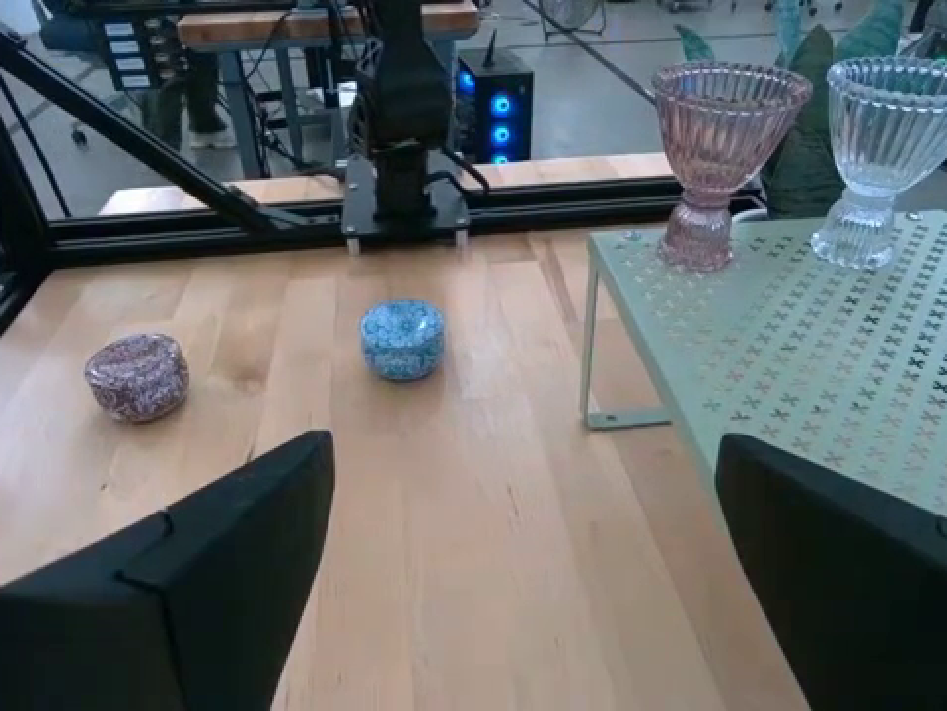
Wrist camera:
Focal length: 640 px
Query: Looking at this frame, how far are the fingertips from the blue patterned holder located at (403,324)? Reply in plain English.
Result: The fingertips are 14.2 inches from the blue patterned holder located at (403,324).
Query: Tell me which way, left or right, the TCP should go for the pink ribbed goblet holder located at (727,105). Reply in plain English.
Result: From what I can see, right.
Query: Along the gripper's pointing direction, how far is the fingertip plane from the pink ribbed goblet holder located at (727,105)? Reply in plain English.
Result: 7.6 inches forward.
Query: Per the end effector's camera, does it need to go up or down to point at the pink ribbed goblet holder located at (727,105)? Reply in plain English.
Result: That's a move up.
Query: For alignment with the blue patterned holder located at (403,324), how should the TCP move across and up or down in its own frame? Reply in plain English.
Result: Aligning the claw with the blue patterned holder located at (403,324) in the gripper's frame takes 2.4 inches left and 3.5 inches down.
